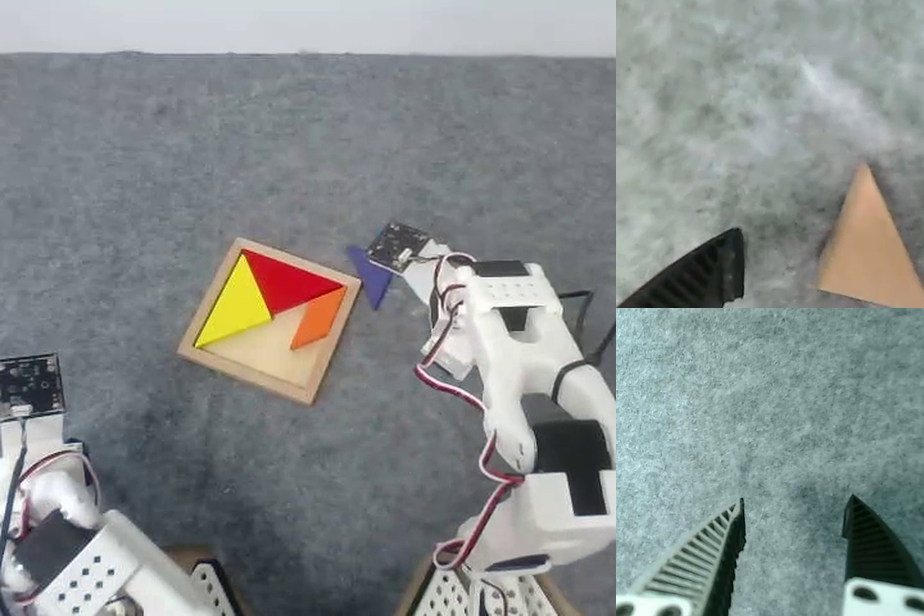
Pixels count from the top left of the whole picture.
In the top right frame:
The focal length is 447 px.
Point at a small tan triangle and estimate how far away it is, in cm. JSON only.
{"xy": [872, 251], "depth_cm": 11.4}
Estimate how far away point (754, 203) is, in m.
0.116
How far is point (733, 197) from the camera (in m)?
0.115
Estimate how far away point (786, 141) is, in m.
0.110
